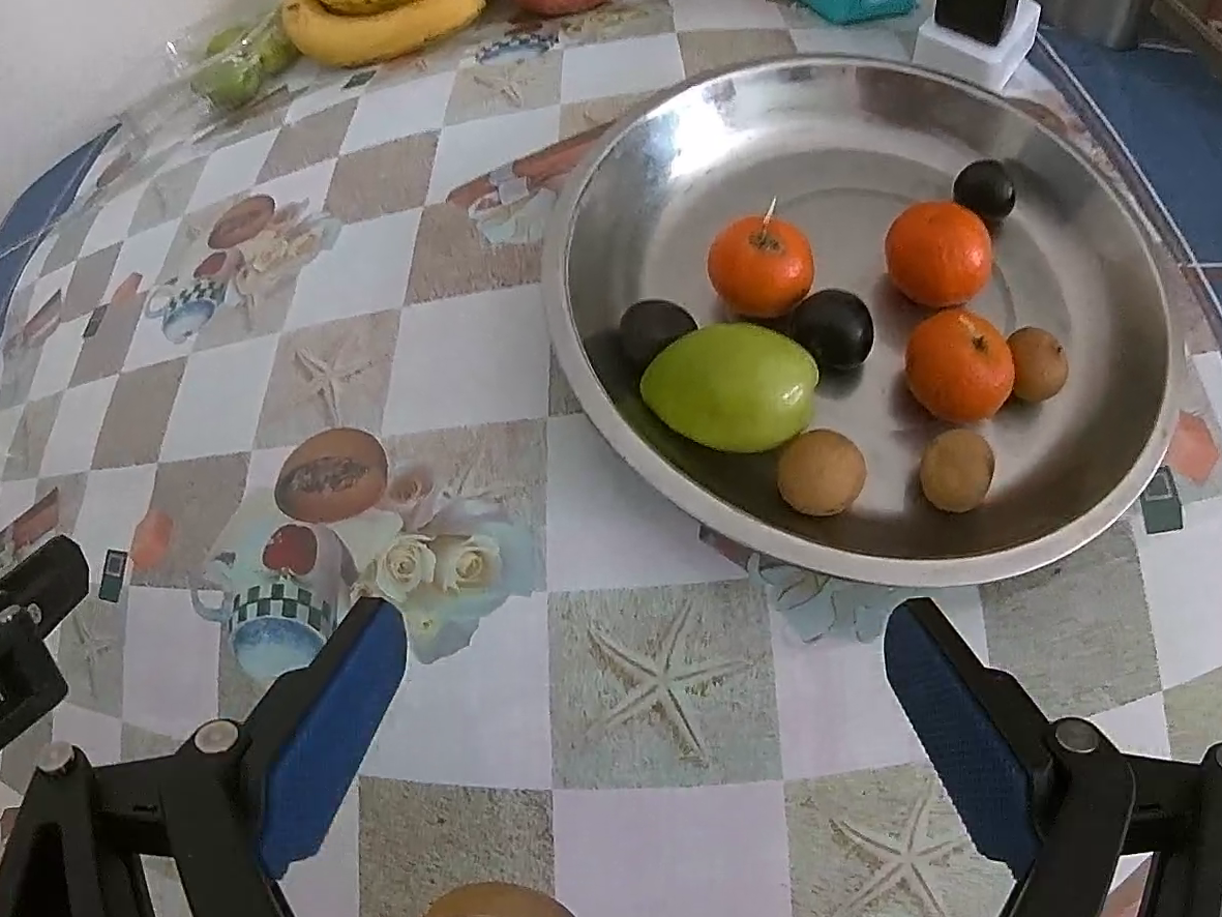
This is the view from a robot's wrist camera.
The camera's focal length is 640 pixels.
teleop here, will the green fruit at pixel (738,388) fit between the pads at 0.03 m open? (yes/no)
no
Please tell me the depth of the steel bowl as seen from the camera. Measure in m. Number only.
0.255
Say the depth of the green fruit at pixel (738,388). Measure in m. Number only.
0.178
